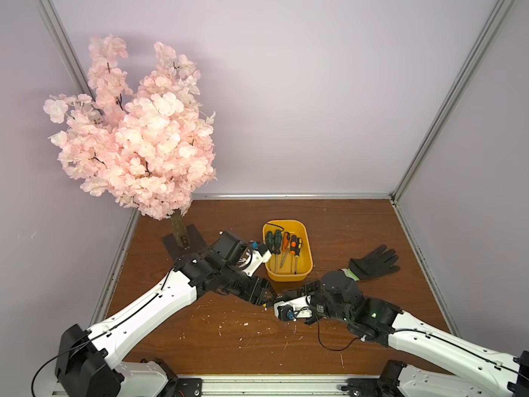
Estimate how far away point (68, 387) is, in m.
0.430
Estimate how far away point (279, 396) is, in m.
0.756
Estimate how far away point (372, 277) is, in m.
0.972
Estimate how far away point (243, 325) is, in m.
0.870
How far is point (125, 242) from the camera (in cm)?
113.9
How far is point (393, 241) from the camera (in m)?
1.097
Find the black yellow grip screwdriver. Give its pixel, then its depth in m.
(299, 241), 1.041 m
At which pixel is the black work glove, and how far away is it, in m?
(380, 261), 1.002 m
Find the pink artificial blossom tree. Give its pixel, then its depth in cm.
(147, 147), 59.1 cm
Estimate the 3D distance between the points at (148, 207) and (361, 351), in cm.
76.6
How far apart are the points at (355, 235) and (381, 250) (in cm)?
11.2
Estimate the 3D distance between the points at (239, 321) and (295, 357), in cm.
20.0
